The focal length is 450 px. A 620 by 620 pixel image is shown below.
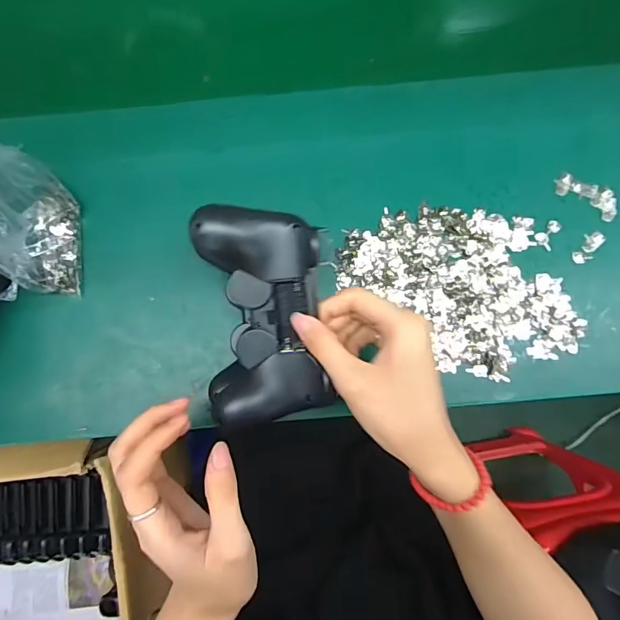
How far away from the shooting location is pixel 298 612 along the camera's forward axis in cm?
45.2

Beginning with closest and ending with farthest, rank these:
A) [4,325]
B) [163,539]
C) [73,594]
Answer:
[163,539] < [4,325] < [73,594]

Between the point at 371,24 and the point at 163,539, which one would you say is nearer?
the point at 163,539

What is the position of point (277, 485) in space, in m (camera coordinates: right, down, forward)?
(-0.038, 0.193, 0.491)

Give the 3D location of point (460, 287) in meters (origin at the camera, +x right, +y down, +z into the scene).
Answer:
(0.126, -0.019, 0.401)

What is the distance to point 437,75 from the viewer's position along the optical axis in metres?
0.910

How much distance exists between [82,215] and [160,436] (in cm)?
23.9

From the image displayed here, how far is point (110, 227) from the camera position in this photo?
0.389 m

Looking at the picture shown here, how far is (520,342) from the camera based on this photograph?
401mm

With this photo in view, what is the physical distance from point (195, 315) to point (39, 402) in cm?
15.1

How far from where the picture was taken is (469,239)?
0.408m

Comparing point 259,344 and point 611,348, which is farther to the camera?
point 611,348

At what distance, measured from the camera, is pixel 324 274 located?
400 millimetres

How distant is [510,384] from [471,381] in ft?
0.102

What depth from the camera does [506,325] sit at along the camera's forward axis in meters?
0.400

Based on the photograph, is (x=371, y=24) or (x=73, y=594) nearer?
(x=73, y=594)

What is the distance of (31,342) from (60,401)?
0.055 metres

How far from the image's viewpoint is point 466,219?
41.2 cm

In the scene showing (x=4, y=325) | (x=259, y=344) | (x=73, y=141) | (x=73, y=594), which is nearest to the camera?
(x=259, y=344)

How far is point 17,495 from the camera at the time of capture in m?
0.506

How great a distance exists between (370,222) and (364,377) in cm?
17.1

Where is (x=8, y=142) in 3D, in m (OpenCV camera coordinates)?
(-0.263, -0.146, 0.369)

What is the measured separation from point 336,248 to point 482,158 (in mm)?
152
